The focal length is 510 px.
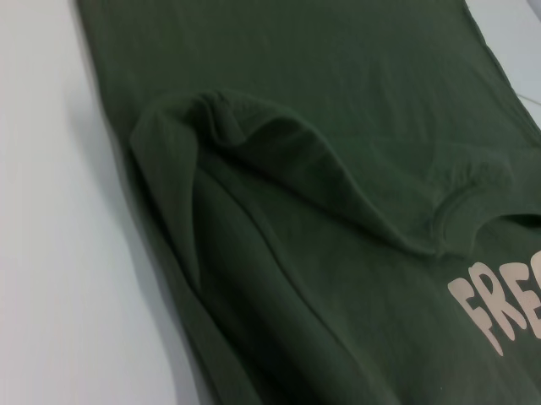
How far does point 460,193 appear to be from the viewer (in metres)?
0.378

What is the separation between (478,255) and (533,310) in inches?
2.17

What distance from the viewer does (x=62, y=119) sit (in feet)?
0.686

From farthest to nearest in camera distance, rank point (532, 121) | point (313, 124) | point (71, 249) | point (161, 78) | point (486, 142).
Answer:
point (532, 121) → point (486, 142) → point (313, 124) → point (161, 78) → point (71, 249)

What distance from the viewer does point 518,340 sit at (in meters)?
0.328

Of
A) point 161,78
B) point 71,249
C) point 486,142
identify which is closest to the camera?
point 71,249

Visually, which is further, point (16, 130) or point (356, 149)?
point (356, 149)

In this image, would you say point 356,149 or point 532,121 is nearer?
point 356,149

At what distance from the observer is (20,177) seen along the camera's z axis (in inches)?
7.32

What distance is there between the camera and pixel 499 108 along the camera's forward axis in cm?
52.6

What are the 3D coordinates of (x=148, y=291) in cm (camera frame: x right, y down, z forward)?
(-4.4, 3.2, 19.4)

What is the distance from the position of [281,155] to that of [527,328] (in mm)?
207

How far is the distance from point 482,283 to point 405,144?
10.8 centimetres

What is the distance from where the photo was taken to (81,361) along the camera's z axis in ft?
0.549

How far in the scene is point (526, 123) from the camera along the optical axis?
1.793ft

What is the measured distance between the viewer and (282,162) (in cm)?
27.3

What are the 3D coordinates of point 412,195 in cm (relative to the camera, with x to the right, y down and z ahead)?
(9.7, -0.7, 33.6)

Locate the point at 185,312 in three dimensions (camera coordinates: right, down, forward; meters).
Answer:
(-0.030, 0.041, 0.199)

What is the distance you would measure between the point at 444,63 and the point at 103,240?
412 millimetres

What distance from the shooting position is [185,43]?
0.280 meters

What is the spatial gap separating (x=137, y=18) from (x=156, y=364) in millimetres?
176

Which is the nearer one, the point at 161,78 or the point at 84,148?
the point at 84,148

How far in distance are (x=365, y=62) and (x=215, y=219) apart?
232 mm
